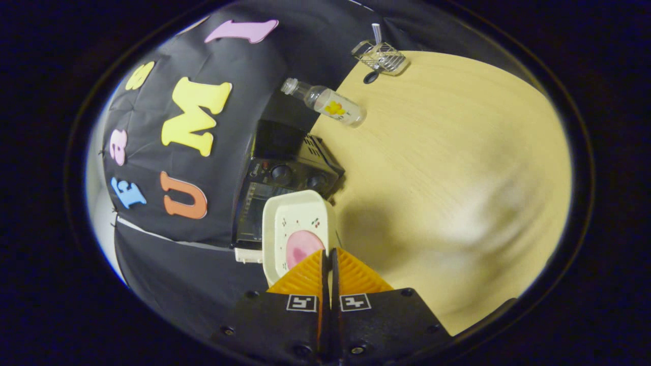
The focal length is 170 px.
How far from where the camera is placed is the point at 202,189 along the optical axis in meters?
0.616

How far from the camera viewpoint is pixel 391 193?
0.242 meters

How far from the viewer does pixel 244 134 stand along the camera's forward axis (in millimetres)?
542

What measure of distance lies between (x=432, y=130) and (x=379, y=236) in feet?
0.688

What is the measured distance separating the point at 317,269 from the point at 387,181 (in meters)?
0.200

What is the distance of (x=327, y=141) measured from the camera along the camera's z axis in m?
0.438

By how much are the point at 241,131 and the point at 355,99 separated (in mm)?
441

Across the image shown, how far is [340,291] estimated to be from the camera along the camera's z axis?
77 mm

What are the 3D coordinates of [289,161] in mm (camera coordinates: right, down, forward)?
(-56, -44, 238)

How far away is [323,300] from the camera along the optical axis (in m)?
0.069

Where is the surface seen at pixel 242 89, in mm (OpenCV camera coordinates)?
(-305, -404, 420)

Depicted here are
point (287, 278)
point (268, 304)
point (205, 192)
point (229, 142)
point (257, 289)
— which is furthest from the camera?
point (257, 289)

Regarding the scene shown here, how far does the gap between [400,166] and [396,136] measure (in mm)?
66

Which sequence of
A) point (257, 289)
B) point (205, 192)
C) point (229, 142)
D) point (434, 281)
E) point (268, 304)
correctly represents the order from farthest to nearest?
point (257, 289) → point (205, 192) → point (229, 142) → point (434, 281) → point (268, 304)

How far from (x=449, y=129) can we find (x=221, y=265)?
1.080 metres

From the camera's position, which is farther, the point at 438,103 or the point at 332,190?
the point at 332,190

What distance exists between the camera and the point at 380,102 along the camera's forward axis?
0.297 meters

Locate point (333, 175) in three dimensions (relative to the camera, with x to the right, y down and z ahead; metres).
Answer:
(0.012, -0.024, 0.286)

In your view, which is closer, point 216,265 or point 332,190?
point 332,190

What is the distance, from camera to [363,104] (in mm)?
343

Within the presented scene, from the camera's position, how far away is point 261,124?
32.7 cm

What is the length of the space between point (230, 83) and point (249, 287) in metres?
1.174

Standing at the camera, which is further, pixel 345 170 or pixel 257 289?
pixel 257 289
